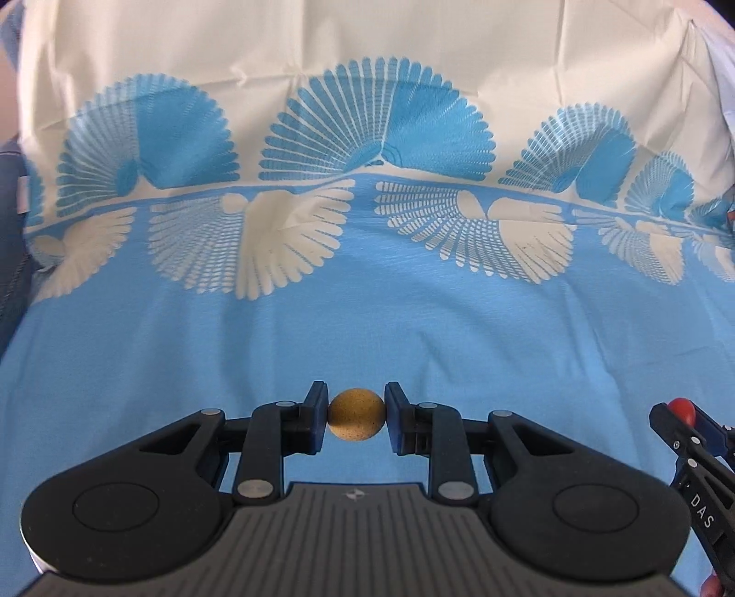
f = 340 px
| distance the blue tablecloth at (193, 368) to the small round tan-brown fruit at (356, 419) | 7 inches |
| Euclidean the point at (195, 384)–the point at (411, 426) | 8 inches |
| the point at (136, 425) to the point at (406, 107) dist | 16 inches |
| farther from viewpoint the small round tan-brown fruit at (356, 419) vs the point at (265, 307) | the point at (265, 307) |
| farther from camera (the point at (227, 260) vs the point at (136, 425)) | the point at (227, 260) |
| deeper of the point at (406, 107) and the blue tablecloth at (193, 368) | the point at (406, 107) |
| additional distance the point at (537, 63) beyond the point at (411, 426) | 8 inches |
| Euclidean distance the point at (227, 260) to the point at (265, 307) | 3 inches |
